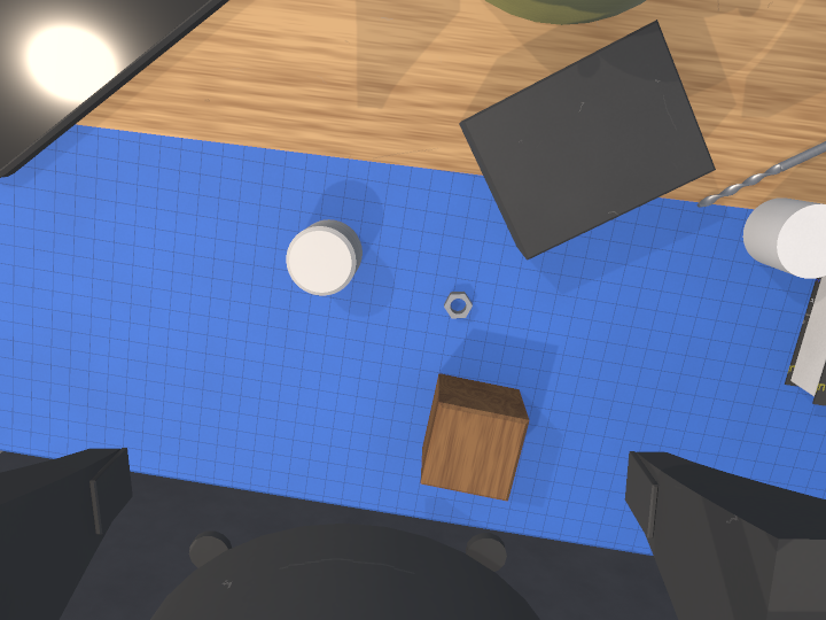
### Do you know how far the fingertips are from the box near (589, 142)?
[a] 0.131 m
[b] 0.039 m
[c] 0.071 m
[a]

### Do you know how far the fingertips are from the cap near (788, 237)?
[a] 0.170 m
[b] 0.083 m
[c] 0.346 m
[a]

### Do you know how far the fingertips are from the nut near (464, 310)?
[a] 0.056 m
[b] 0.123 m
[b]

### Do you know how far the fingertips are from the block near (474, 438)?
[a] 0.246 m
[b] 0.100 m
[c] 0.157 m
[b]

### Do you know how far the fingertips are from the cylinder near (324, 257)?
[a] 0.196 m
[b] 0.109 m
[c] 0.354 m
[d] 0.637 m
[b]

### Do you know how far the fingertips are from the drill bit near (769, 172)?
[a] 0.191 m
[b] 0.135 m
[a]

